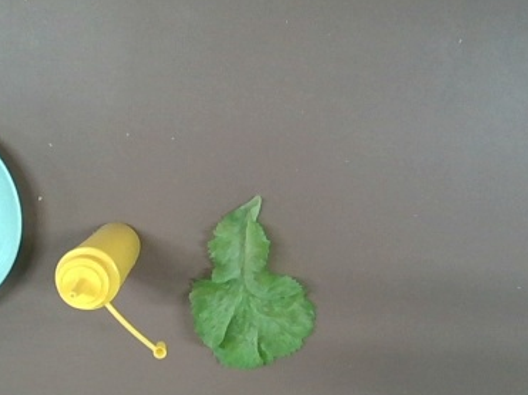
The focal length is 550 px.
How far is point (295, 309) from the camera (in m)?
0.540
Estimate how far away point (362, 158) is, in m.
0.521
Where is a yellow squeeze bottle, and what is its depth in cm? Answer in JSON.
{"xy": [91, 273], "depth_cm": 39.1}
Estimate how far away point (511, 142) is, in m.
0.516
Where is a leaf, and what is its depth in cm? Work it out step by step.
Pixel: (252, 313)
Edges: (213, 234), (274, 358)
Apparent span = √((274 - 213)² + (358 - 234)²) = 138 px
Real span ≈ 13.9 cm
Distance = focal length × real span / apparent span = 550 × 13.9 / 138 = 55.4 cm
